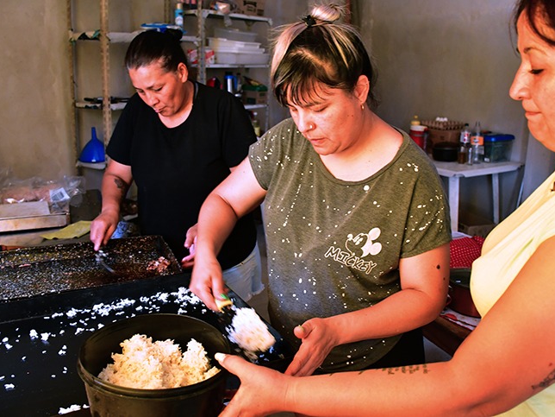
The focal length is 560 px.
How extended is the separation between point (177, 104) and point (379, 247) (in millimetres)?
1309

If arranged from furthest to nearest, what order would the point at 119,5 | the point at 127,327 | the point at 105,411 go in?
the point at 119,5, the point at 127,327, the point at 105,411

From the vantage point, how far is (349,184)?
61.0 inches

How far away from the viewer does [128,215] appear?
156 inches

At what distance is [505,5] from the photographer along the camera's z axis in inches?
187

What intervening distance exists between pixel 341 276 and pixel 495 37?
410 centimetres

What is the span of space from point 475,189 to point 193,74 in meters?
2.82

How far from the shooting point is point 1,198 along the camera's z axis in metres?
3.48

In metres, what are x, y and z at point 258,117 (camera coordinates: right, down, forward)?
(-0.21, -1.01, 6.28)

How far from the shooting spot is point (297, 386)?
1.04 metres

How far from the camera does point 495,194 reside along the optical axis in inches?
196

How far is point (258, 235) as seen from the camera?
5.81m

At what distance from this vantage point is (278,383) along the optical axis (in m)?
1.05

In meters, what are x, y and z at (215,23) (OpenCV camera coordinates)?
(-0.64, -1.88, 5.74)

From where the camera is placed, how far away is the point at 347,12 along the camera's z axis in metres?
1.66

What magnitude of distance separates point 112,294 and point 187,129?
3.02 ft

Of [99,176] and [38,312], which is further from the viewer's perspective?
[99,176]

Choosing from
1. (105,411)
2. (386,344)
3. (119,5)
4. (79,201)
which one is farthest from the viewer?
(119,5)

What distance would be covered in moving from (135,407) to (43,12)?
404 centimetres

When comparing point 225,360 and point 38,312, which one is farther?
point 38,312

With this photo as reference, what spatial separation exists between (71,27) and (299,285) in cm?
362

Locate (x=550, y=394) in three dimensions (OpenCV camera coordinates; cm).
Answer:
(49, 34, 101)

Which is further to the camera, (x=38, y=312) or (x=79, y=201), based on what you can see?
(x=79, y=201)
